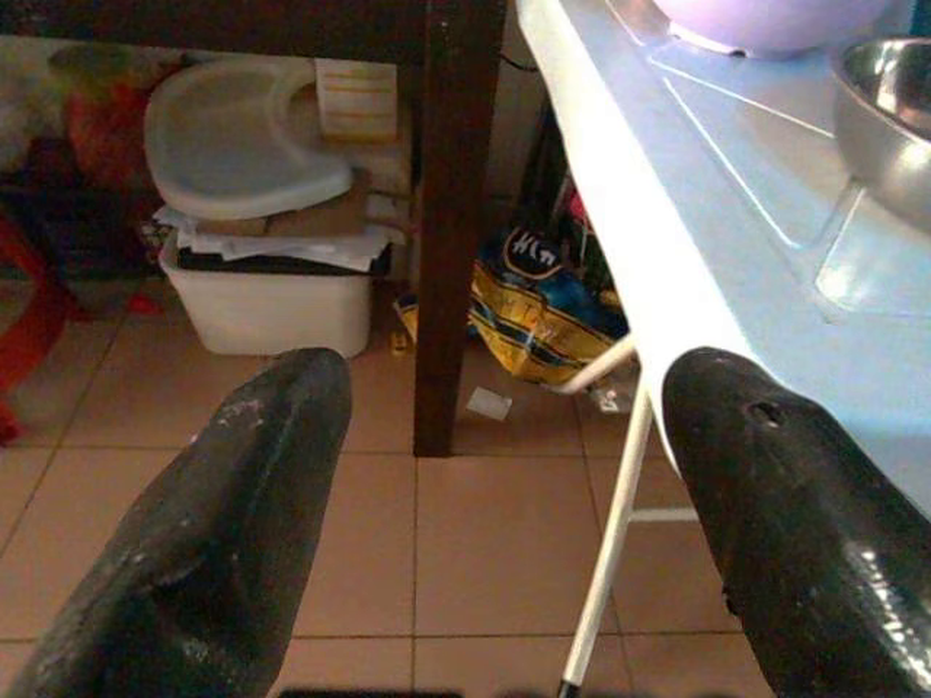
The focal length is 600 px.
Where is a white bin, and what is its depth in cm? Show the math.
Position in the image: (243, 313)
Edges: (178, 290), (368, 331)
Size in the image = sqrt((368 - 178)**2 + (331 - 290)**2) = 194 px
Real size ~ 30.1 cm
Depth = focal length * real size / size in the image = 600 * 30.1 / 194 = 93.1 cm
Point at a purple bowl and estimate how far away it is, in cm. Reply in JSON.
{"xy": [758, 28], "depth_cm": 28.6}
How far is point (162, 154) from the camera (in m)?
0.922
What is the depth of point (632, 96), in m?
0.275
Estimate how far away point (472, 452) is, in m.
0.947
